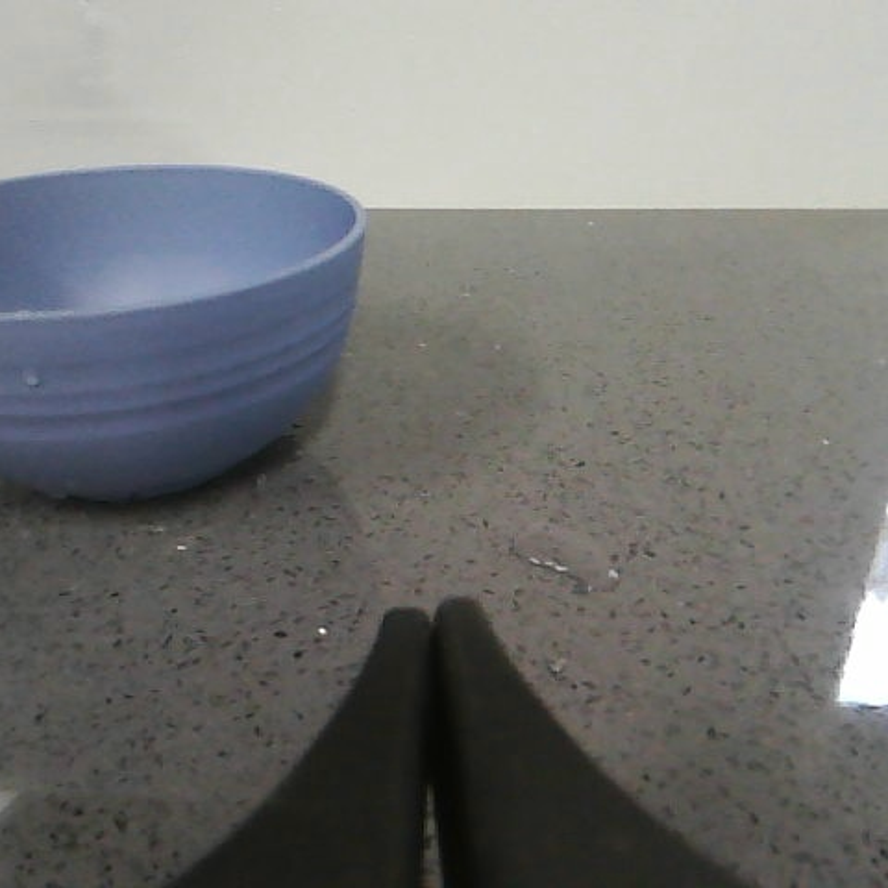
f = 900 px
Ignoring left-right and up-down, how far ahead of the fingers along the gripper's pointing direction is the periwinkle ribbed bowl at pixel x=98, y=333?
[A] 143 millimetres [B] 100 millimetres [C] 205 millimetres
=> B
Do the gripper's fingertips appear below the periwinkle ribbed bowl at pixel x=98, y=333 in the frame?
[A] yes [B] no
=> A
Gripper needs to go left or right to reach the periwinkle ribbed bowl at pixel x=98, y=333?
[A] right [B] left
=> B
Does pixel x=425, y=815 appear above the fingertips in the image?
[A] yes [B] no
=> B
